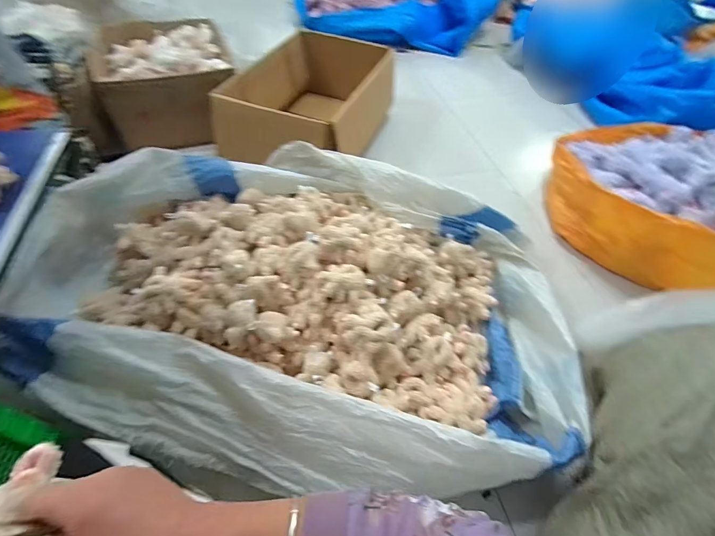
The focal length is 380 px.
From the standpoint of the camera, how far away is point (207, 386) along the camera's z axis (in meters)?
0.802

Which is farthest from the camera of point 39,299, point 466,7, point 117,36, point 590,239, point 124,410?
point 466,7

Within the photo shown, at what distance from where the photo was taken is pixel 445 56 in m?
2.261

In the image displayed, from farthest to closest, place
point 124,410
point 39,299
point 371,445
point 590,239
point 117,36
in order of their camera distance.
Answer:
point 117,36, point 590,239, point 39,299, point 124,410, point 371,445

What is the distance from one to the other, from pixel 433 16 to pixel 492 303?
199.2 centimetres

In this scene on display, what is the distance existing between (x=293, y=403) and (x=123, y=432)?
0.355m

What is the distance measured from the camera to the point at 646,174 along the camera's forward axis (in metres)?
1.256

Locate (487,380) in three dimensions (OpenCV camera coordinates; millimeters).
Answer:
(319, 277, 915)

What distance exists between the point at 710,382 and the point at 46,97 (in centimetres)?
164.7

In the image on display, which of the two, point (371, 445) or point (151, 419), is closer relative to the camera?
point (371, 445)

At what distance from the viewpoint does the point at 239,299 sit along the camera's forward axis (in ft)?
3.011

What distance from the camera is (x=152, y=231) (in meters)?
1.116

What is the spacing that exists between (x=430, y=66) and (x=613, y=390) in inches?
82.24

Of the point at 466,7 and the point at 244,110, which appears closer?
the point at 244,110

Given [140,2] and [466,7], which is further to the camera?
[466,7]

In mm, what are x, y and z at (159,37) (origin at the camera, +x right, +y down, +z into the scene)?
(-854, -993, 1637)

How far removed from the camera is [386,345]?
2.908ft

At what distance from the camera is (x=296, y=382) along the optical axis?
0.788 meters

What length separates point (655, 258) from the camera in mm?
1123

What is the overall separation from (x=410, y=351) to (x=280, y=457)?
37.7 cm

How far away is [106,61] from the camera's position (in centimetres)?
153.6

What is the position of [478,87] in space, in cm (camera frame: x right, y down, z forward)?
(70.3, -104.7, 219.4)

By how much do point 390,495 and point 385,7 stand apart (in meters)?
2.661
